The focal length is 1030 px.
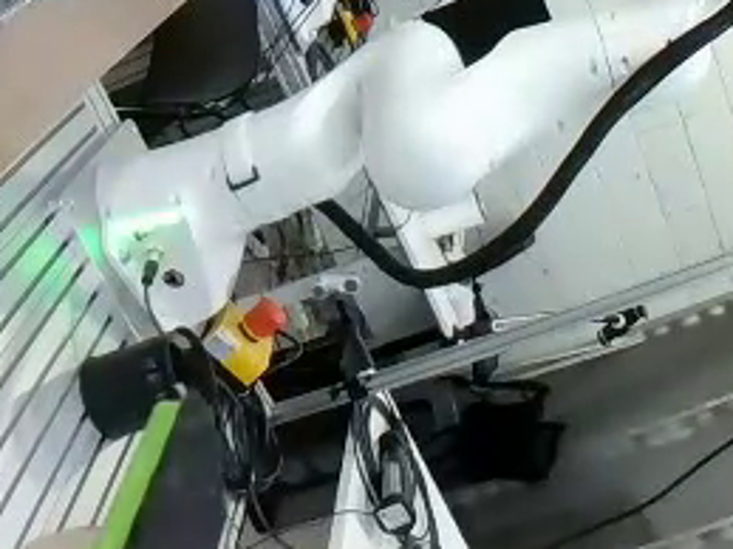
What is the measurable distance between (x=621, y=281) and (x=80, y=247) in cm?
348.0

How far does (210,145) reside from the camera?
1025 millimetres

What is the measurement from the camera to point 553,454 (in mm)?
4002

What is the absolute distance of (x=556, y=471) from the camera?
12.930 ft

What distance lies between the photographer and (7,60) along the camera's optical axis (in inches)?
27.00

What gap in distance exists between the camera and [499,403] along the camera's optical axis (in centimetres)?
394.7

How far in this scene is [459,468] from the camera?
160.34 inches

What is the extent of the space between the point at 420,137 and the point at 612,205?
326.9cm

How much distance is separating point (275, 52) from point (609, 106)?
115.7cm

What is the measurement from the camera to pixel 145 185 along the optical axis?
1028 millimetres

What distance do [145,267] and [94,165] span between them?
0.457 feet

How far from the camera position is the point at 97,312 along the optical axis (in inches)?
39.19

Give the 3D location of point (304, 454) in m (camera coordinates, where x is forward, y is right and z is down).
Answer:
(1.270, -0.079, 0.225)

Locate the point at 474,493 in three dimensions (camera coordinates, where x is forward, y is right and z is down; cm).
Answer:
(404.9, 42.1, 88.6)

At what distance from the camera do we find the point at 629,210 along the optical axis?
4048 mm

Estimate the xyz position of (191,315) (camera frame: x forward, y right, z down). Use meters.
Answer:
(1.087, -0.187, 0.046)
